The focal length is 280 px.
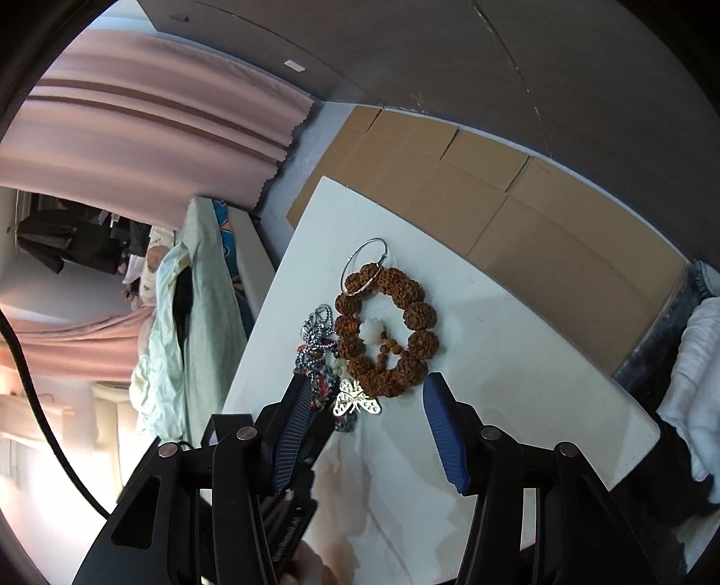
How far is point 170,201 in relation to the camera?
123.0 centimetres

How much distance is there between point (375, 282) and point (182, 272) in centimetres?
86.4

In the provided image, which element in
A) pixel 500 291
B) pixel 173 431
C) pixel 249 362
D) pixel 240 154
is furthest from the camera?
pixel 240 154

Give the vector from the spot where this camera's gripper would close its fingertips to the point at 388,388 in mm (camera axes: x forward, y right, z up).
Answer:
(46, 14, -14)

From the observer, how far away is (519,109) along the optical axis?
1.254 ft

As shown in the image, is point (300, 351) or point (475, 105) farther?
point (475, 105)

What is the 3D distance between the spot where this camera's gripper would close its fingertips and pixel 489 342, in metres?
0.070

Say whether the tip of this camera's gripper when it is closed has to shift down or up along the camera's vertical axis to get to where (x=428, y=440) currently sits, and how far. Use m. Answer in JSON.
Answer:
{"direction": "down", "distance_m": 0.047}

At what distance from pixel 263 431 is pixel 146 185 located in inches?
66.81

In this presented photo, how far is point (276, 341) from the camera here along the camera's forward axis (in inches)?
12.33

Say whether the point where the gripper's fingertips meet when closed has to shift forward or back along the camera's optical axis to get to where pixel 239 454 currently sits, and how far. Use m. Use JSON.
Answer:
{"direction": "back", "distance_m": 0.064}

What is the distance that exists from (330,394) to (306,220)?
191 mm

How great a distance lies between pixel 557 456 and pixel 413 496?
0.428 ft

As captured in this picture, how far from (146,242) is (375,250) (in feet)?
6.433

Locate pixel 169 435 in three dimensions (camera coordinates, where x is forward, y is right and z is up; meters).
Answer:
(0.728, -0.686, -0.443)

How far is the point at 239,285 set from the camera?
0.882m

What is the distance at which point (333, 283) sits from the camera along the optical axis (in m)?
0.247

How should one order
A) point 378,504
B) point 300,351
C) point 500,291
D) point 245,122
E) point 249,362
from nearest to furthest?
point 500,291
point 378,504
point 300,351
point 249,362
point 245,122

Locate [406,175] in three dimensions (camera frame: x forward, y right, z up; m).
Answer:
(0.788, 0.132, 0.419)

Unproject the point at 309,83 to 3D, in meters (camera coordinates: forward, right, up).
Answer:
(1.018, -0.272, 1.128)

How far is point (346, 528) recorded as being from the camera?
19.4 cm

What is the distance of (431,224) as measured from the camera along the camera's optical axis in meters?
0.701

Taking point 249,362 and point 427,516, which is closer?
point 427,516

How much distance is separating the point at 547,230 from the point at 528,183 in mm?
129

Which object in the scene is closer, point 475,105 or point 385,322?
point 385,322

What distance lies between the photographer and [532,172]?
1.654ft

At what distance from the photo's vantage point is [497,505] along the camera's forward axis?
4.9 centimetres
